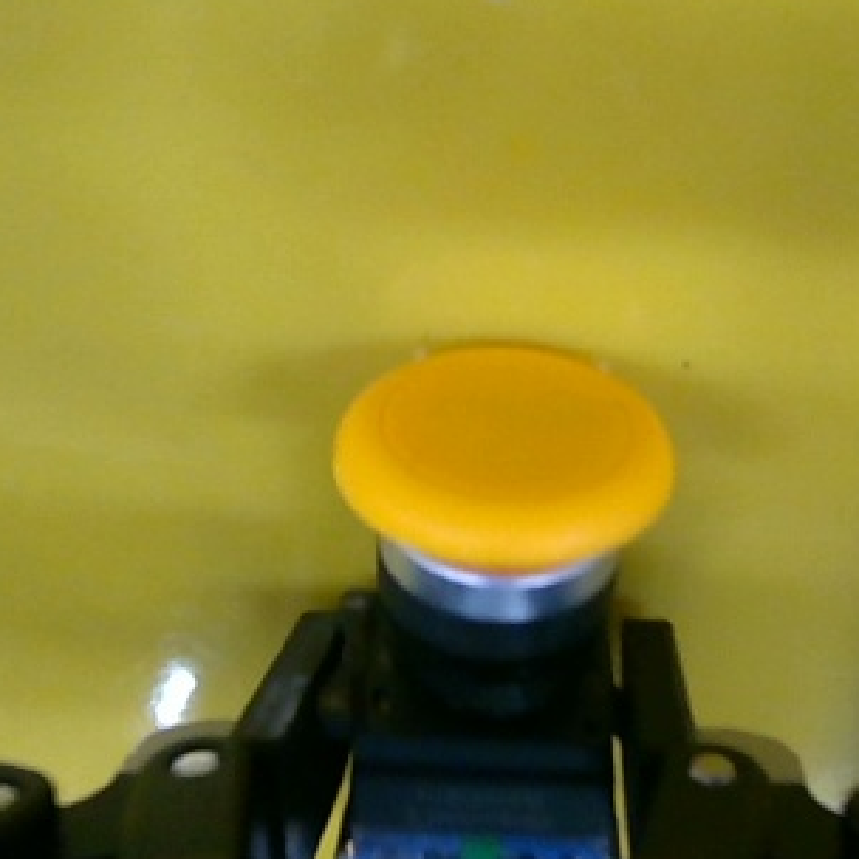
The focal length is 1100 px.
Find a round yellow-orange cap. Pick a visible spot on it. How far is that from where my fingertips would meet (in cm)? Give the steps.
Where the fingertips would meet: pixel (491, 682), depth ≈ 16.4 cm
Round yellow-orange cap: pixel (515, 461), depth ≈ 12.3 cm
Forward = object depth - fingertip depth = 12.3 - 16.4 = -4.1 cm
Right of the fingertips ≈ 0.5 cm
Down from the fingertips ≈ -4.0 cm
Distance = √(forward² + right² + down²) = √((-4.1)² + 0.5² + (-4.0)²) = 5.7 cm
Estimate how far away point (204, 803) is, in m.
0.110
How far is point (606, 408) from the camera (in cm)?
13.1
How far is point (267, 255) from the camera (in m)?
0.136
